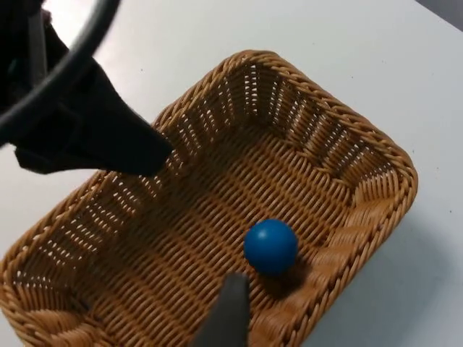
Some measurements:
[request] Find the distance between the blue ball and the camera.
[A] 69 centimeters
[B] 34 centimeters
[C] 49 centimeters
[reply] B
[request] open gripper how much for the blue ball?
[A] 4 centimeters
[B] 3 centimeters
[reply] A
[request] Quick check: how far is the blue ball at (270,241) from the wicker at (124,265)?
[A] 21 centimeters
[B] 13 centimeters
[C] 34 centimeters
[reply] B
